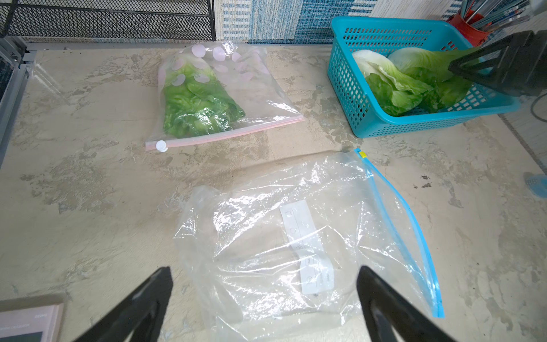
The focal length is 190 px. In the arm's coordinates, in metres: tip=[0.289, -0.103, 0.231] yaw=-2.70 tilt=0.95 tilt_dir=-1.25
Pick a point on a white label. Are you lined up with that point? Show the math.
White label: at (307, 246)
Spot straight below the gripper: (241, 271)
Error right in the image ≈ 0.106 m
Error up in the image ≈ 0.034 m
Image right, in the arm's axes = (cos(yaw), sin(yaw)) = (cos(-2.70), sin(-2.70)) = (-0.904, -0.427)
Image up, in the arm's axes = (-sin(yaw), cos(yaw)) = (0.427, -0.904)
Move = error right × image right + error up × image up = 0.106 × (-0.904, -0.427) + 0.034 × (0.427, -0.904) = (-0.081, -0.076) m
Goal = tip + move = (0.289, -0.103) + (-0.081, -0.076) = (0.208, -0.179) m
Distance to move = √((-0.081)² + (-0.076)²) = 0.111 m
Lined up (within 0.02 m)? 0.111 ≥ 0.02, so no
